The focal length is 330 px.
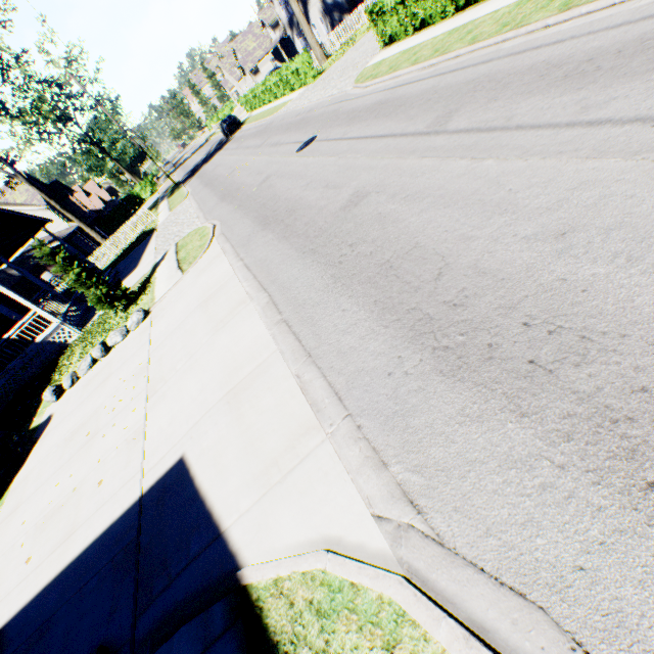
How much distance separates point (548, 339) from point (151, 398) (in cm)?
742

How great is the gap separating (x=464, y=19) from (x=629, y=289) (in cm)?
1341

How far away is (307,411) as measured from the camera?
4.30 metres

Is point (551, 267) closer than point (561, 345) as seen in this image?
No

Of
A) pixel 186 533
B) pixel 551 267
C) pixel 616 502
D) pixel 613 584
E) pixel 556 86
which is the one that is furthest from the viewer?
pixel 556 86

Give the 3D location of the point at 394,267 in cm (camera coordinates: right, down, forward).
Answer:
(107, -94, 514)

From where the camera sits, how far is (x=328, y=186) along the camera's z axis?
9078mm

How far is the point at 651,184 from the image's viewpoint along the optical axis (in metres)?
3.49

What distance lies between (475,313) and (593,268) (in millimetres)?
1159

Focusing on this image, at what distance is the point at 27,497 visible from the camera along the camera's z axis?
7793 millimetres

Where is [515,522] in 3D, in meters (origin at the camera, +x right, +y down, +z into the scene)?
(1.40, 1.45, 2.42)

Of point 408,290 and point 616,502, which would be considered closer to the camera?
point 616,502

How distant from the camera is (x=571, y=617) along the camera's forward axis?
2004mm

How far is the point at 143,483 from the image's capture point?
17.8 ft

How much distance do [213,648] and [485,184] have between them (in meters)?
6.65

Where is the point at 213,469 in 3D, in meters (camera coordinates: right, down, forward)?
(-1.60, 2.00, 4.59)

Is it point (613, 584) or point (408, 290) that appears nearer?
point (613, 584)

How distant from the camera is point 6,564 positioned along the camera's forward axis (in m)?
6.37

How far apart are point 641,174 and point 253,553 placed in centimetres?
592

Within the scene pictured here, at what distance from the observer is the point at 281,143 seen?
16969 millimetres

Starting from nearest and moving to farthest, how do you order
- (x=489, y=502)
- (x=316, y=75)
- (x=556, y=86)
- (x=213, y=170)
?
(x=489, y=502) → (x=556, y=86) → (x=316, y=75) → (x=213, y=170)

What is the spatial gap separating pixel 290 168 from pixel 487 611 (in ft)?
44.4

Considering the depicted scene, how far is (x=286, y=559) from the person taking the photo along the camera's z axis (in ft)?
10.3
